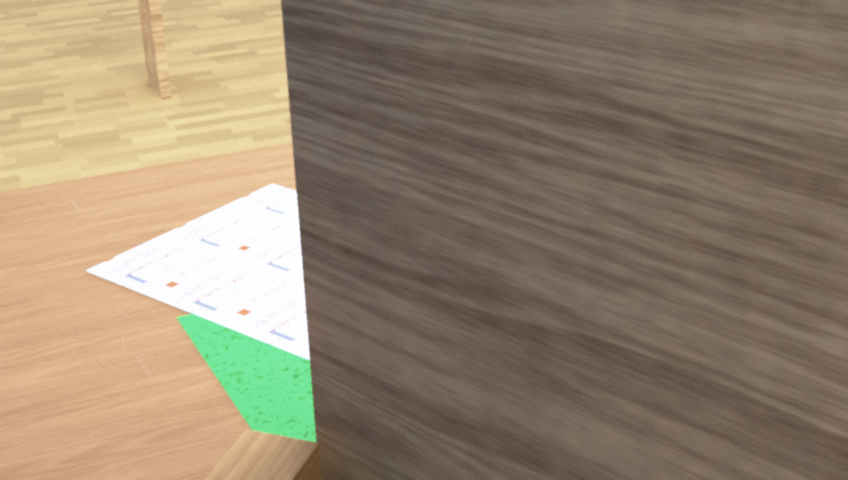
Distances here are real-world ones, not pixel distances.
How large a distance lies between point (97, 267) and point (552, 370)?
1.757 feet

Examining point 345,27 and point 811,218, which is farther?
point 345,27

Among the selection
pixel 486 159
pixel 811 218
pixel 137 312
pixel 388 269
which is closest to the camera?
pixel 811 218

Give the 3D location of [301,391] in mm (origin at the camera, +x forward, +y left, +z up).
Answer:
(798, 79, -98)

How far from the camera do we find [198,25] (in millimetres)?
4370

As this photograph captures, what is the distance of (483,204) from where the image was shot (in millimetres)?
534

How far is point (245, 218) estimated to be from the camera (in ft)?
3.438

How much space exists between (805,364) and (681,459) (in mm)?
80

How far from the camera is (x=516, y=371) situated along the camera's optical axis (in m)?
0.555

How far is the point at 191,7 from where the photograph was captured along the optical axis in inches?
181.14

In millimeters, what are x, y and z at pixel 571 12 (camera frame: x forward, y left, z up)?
(466, -56, 86)

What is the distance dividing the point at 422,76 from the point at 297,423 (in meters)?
0.306

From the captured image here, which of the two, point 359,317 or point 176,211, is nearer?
point 359,317

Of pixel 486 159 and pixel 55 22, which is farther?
pixel 55 22

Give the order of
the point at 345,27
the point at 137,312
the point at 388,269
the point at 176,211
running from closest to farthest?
the point at 345,27
the point at 388,269
the point at 137,312
the point at 176,211

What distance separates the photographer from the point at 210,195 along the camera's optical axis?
3.601 feet

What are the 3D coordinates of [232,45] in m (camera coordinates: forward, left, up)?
(4.130, 0.643, 0.653)

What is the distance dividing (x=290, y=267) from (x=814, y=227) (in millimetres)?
589

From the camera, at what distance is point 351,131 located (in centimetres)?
58.0

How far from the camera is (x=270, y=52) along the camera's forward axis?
4044 mm

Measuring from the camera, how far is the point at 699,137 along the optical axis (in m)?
0.444

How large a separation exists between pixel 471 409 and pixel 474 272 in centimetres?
7.4

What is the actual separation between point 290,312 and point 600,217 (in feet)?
1.453
